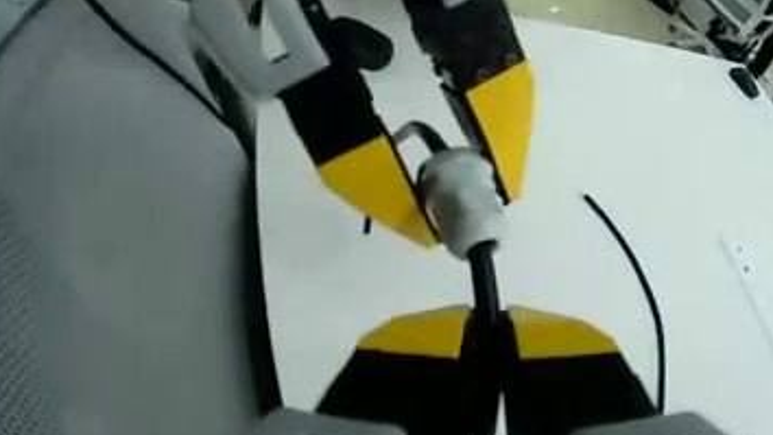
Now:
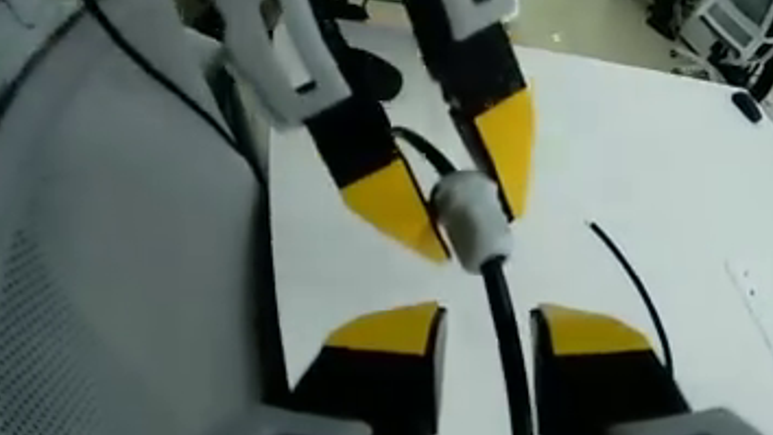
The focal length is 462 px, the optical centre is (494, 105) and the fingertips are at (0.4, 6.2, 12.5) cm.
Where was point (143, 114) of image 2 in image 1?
[126, 87]
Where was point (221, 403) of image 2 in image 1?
[208, 391]
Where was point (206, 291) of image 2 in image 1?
[191, 274]
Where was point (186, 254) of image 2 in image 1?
[171, 235]
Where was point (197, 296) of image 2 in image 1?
[182, 279]
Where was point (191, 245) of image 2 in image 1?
[175, 226]
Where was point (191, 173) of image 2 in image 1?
[177, 148]
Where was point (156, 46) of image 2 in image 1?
[138, 18]
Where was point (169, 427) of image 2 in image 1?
[155, 417]
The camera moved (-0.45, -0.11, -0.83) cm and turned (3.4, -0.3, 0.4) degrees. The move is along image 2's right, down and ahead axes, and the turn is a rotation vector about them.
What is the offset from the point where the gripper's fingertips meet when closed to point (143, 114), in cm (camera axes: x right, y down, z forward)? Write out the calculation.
In image 1: (126, 87)
Lens distortion: too large to triangulate
Estimated depth ≈ 21.3 cm
Right of the camera ≈ -20.6 cm
Down from the camera ≈ 0.6 cm
Offset = (right, down, depth) − fingertips = (-20.6, 0.6, 21.3) − (0.4, 6.2, 12.5) = (-21.0, -5.6, 8.8) cm
Would the fingertips close on that exact spot? no
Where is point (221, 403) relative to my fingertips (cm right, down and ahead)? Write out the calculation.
In image 1: (208, 391)
Lens distortion: too large to triangulate
Estimated depth ≈ 22.6 cm
Right of the camera ≈ -18.7 cm
Down from the camera ≈ 20.5 cm
Offset = (right, down, depth) − fingertips = (-18.7, 20.5, 22.6) − (0.4, 6.2, 12.5) = (-19.1, 14.3, 10.1) cm
Would the fingertips close on that exact spot? no
